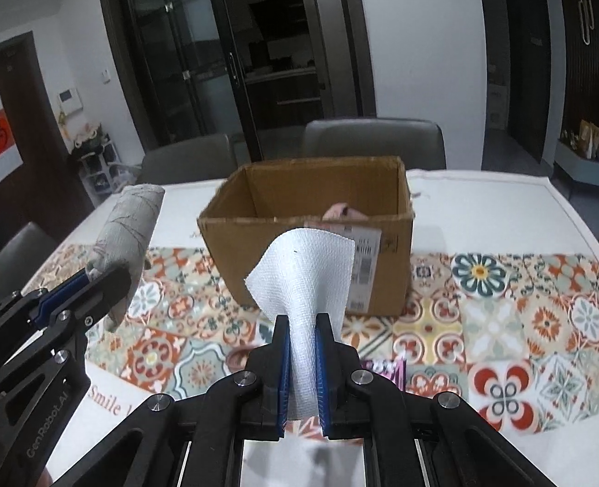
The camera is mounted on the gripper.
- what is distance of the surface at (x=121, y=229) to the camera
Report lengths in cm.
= 14
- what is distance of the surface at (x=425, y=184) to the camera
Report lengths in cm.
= 57
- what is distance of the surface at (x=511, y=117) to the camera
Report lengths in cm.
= 242
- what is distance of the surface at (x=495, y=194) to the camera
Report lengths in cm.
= 50
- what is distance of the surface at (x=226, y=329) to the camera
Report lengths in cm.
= 37
